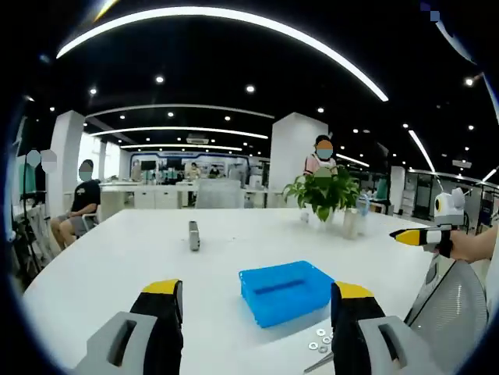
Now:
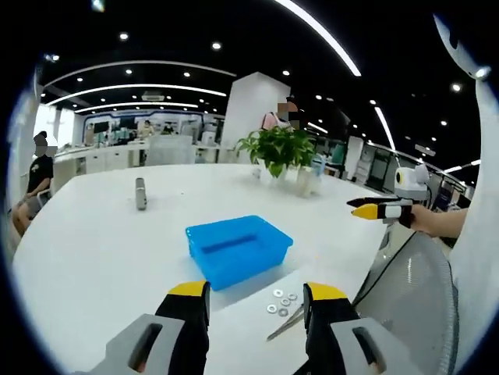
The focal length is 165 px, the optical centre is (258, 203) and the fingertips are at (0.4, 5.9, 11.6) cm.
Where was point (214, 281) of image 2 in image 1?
[262, 319]
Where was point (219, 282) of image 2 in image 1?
[268, 320]
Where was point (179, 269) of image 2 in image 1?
[231, 308]
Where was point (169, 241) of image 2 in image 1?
[222, 283]
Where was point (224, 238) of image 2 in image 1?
[275, 282]
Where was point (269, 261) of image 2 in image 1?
[315, 303]
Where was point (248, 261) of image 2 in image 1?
[296, 303]
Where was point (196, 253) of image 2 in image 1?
[247, 294]
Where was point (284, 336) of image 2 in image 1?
[320, 369]
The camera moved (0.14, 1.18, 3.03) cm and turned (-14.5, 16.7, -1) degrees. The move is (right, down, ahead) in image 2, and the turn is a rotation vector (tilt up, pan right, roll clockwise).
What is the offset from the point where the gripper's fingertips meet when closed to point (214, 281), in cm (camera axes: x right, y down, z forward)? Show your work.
In image 1: (262, 319)
Lens distortion: too large to triangulate
Depth by eye ≈ 20.7 cm
Right of the camera ≈ -6.3 cm
Down from the camera ≈ 11.0 cm
From the fingertips = (right, down, depth) − fingertips = (-6.3, 11.0, 20.7) − (0.4, 5.9, 11.6) = (-6.7, 5.1, 9.1) cm
If I closed now, would that point be between the fingertips? no
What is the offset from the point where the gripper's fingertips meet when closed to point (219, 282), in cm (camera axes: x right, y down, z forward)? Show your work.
In image 1: (268, 320)
Lens distortion: too large to triangulate
Depth by eye ≈ 21.2 cm
Right of the camera ≈ -5.6 cm
Down from the camera ≈ 11.3 cm
From the fingertips = (right, down, depth) − fingertips = (-5.6, 11.3, 21.2) − (0.4, 5.9, 11.6) = (-6.0, 5.4, 9.6) cm
If I closed now, would that point be between the fingertips? no
